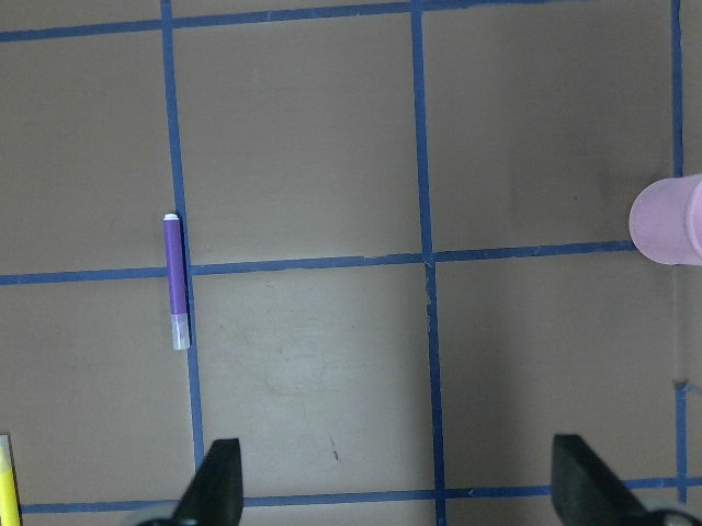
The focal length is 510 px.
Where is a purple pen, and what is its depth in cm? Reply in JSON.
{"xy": [171, 224], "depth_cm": 49.2}
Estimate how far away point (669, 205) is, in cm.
42.6
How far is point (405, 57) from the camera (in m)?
0.487
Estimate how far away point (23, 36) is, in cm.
49.4
